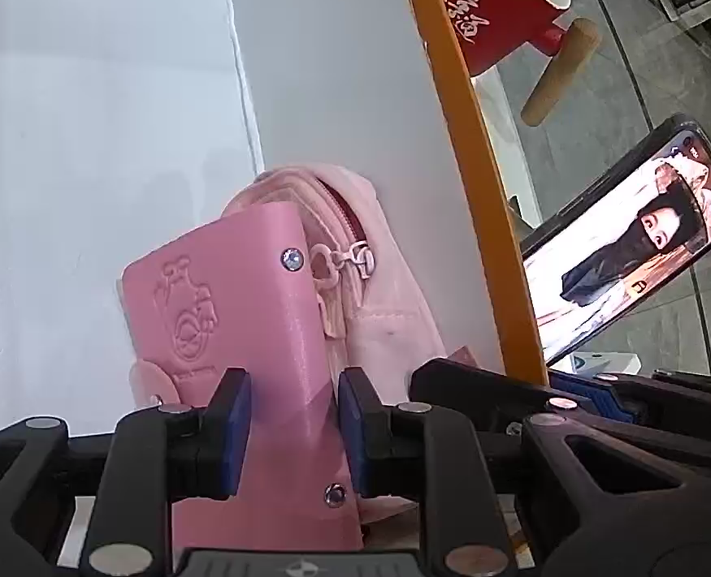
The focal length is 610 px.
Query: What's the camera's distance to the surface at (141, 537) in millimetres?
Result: 65
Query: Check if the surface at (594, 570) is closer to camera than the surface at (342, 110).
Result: yes
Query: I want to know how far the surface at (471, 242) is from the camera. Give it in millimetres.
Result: 169
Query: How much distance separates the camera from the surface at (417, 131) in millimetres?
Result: 182
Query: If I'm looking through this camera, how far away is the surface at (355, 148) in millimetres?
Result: 203
